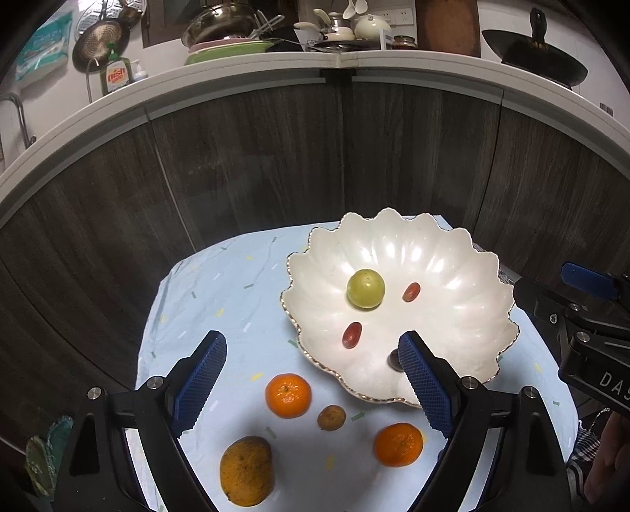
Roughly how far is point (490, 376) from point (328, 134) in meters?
0.588

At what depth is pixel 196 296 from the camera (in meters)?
0.339

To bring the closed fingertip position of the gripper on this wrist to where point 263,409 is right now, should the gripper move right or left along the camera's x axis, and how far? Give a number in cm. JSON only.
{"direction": "left", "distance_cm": 5.2}

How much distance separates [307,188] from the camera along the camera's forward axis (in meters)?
0.590

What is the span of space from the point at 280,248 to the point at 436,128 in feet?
1.250

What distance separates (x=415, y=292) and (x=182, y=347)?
0.315 m

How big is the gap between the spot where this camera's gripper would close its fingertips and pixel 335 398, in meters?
0.144

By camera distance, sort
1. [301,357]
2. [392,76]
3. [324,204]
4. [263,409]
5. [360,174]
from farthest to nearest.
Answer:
[324,204], [360,174], [392,76], [301,357], [263,409]

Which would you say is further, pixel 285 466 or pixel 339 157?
pixel 339 157

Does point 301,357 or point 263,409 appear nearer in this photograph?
point 263,409

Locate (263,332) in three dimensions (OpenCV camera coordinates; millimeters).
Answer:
(-61, 82, 292)

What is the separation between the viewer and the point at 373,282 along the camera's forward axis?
0.279 m

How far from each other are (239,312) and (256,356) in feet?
0.242

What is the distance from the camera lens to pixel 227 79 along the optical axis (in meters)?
0.319

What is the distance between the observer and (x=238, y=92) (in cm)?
34.8

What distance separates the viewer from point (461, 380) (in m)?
0.068

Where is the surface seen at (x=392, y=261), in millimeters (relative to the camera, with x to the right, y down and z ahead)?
(120, -8, 349)

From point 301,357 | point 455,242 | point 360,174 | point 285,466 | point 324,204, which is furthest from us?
point 324,204

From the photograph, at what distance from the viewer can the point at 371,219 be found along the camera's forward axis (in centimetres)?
35.2

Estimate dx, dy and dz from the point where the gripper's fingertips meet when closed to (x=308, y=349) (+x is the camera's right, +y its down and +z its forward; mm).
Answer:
(-3, 38, 76)

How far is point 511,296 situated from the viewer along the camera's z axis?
215 millimetres

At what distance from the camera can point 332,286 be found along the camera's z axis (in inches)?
12.75

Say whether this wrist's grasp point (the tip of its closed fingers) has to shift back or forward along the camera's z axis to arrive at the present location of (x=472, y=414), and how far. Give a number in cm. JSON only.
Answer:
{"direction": "back", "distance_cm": 7.9}

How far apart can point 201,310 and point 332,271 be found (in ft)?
0.648

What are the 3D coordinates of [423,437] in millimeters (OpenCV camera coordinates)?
(111, 172, 180)

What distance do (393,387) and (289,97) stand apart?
539mm

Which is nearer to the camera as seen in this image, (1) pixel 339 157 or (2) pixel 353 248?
(2) pixel 353 248
